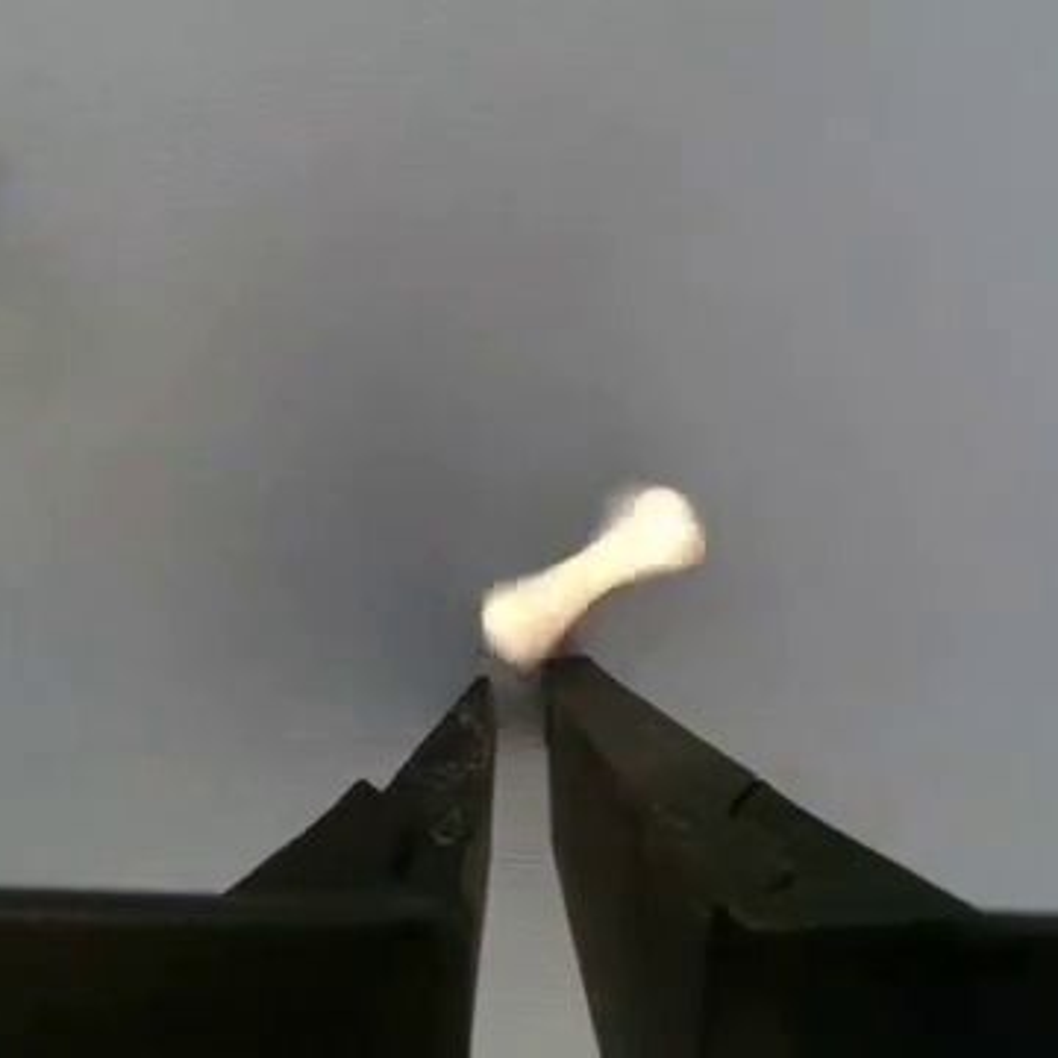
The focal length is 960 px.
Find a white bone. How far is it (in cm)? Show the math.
Pixel: (650, 542)
Edge pixels: (486, 639), (692, 510)
Size in the image = √((692 - 486)² + (639 - 510)²) = 243 px
True size ≈ 2.6 cm
Distance from the camera = focal length · true size / size in the image = 960 · 2.6 / 243 = 10.3 cm
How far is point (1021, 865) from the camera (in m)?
0.12
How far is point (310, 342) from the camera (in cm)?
9.6
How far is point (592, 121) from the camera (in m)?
0.09
